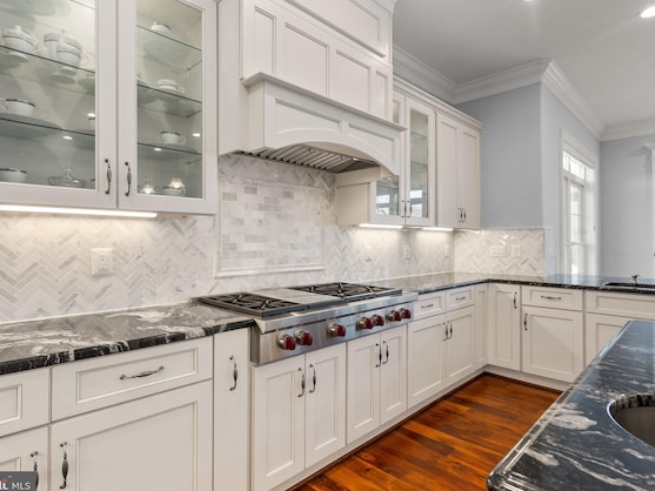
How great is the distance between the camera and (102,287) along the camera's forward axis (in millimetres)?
1837

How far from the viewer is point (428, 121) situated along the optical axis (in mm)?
3442

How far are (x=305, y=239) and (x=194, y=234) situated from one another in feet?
2.68

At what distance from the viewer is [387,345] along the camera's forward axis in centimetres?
242

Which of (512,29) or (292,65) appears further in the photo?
(512,29)

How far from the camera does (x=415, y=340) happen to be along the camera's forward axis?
2696 mm

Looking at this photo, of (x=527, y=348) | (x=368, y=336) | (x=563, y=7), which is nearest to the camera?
(x=368, y=336)

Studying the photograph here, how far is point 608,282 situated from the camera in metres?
3.32

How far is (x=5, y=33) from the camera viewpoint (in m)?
1.40

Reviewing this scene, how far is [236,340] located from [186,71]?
1328mm

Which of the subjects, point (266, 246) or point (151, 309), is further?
point (266, 246)

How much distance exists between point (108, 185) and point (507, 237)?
3.58 meters

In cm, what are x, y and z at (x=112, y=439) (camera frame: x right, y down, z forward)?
(-74, 67, 134)

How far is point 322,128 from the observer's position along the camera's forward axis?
2.16m

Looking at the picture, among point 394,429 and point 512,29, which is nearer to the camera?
point 394,429

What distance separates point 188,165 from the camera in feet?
6.31

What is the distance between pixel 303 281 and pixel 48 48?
1804 mm

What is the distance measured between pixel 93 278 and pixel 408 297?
1.77m

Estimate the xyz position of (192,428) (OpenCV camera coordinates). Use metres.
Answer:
(-0.54, 0.73, 1.55)

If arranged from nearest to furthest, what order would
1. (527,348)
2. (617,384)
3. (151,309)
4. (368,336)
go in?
(617,384), (151,309), (368,336), (527,348)

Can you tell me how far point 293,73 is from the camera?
2.12 metres

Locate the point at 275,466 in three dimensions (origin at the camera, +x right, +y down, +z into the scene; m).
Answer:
(-0.24, 1.03, 1.81)

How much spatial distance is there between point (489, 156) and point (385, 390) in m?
2.77
